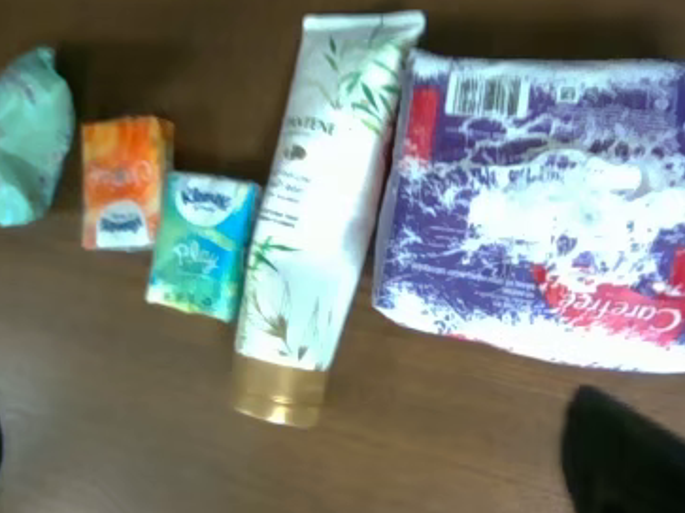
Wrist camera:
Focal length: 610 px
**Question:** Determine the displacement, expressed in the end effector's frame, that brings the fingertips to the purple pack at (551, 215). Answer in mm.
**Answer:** right: 110 mm, down: 36 mm, forward: 145 mm

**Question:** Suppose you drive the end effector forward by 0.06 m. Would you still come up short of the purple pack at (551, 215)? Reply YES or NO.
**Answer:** YES

